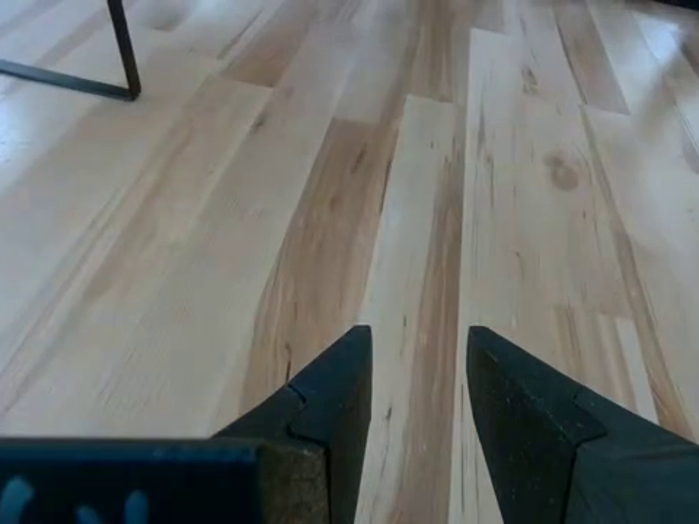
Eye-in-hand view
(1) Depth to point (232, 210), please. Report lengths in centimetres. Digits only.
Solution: 24.4
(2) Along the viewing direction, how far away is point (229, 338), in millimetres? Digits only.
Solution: 196
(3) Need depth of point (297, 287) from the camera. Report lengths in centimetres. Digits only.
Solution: 21.7
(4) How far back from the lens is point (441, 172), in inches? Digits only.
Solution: 11.2
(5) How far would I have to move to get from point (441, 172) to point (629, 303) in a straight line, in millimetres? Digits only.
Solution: 127
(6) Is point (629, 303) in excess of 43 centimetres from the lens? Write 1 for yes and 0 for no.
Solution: 0
